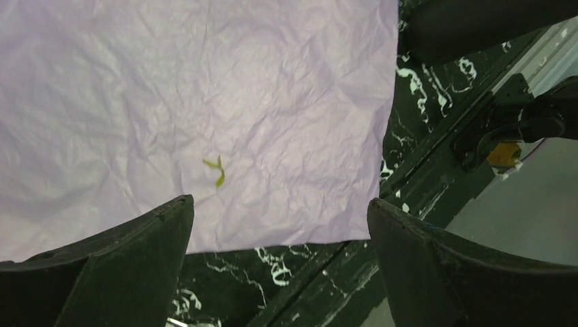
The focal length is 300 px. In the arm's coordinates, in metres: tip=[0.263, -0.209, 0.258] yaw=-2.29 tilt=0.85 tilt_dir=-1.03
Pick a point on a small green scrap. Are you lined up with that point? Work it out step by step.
Small green scrap: pixel (215, 165)
Where the gripper would land if lowered vertically: (219, 166)
Gap right in the image ≈ -0.005 m
Gap up in the image ≈ 0.001 m
Image right, in the arm's axes = (cos(yaw), sin(yaw)) = (cos(-2.29), sin(-2.29)) = (-0.659, -0.752)
Image up, in the arm's axes = (-sin(yaw), cos(yaw)) = (0.752, -0.659)
Move = gap right * image right + gap up * image up = -0.005 * (-0.659, -0.752) + 0.001 * (0.752, -0.659) = (0.004, 0.003) m
Goal = tip + move = (0.263, -0.209) + (0.004, 0.003) = (0.267, -0.206) m
Length of the move = sqrt(0.004^2 + 0.003^2) = 0.005 m
Lined up (within 0.02 m)? 0.005 < 0.02, so yes
